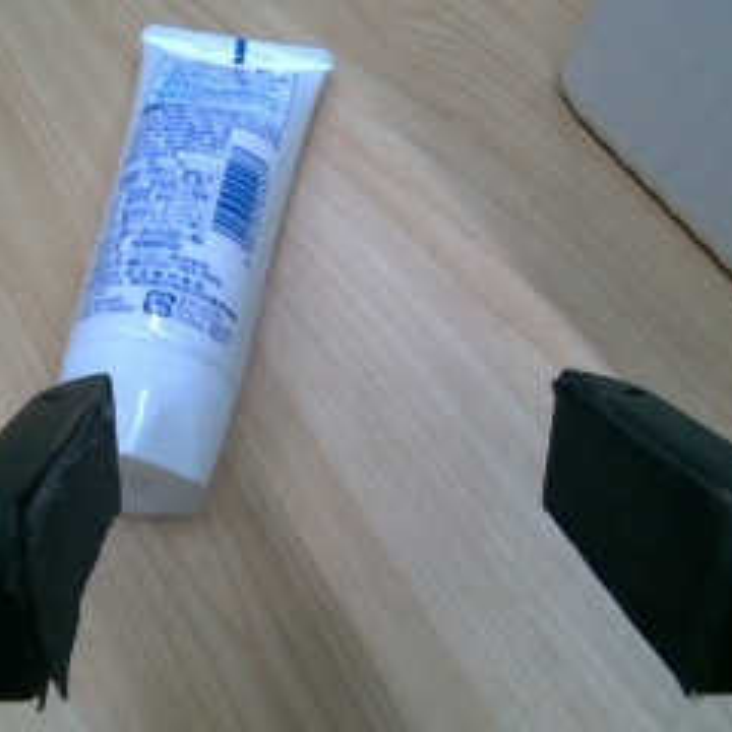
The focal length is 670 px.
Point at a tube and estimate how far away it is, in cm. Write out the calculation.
Location: (187, 260)
Edges: (95, 250), (264, 291)
Size in the image = sqrt((264 - 95)^2 + (291 - 250)^2) = 174 px
Real size ≈ 4.1 cm
Distance = focal length * real size / size in the image = 670 * 4.1 / 174 = 15.8 cm
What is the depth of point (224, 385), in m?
0.142
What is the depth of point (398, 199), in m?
0.202
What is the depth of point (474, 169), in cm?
20.8
